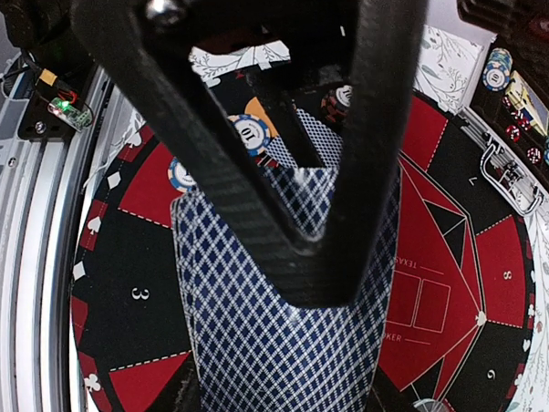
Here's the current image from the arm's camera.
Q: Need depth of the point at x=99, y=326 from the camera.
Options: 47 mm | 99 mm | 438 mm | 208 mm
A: 208 mm
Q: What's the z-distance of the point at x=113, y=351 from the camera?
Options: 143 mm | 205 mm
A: 205 mm
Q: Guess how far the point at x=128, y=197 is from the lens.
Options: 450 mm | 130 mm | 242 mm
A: 242 mm
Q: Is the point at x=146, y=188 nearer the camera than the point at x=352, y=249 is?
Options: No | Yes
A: No
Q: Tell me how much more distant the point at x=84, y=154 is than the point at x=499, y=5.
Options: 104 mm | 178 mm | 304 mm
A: 178 mm
